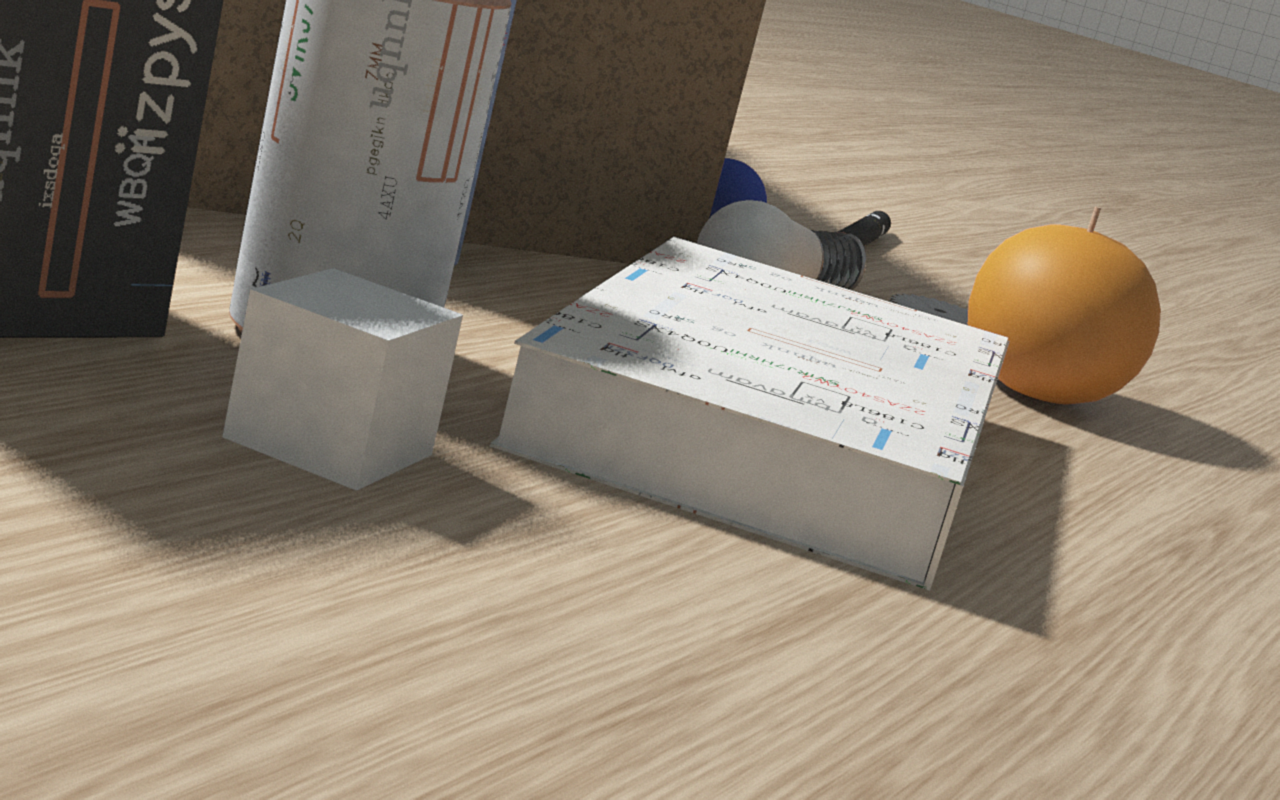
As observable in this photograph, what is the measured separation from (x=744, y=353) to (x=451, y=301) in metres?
0.141

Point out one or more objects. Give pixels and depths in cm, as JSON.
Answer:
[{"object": "book", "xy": [762, 404], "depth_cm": 53.3}]

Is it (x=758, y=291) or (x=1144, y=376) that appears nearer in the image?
(x=758, y=291)

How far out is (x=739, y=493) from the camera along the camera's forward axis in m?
0.529

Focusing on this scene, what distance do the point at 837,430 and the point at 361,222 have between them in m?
0.154

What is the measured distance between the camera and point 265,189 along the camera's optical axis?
0.563 m

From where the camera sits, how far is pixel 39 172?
51.6 cm

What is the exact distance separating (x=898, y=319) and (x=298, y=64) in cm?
24.3

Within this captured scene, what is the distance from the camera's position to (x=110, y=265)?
541 mm

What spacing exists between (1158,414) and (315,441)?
0.417 m

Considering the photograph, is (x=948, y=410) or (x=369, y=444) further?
(x=948, y=410)

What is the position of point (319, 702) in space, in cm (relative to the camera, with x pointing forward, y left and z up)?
(37.7, 6.5, -6.1)

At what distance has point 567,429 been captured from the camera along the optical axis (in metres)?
0.538

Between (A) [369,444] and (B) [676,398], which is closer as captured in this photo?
(A) [369,444]

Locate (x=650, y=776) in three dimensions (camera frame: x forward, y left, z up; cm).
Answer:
(38.1, -0.2, -7.7)

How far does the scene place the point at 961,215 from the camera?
112.8 cm

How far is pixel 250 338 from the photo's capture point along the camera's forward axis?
48.9cm

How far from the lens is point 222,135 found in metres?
0.706
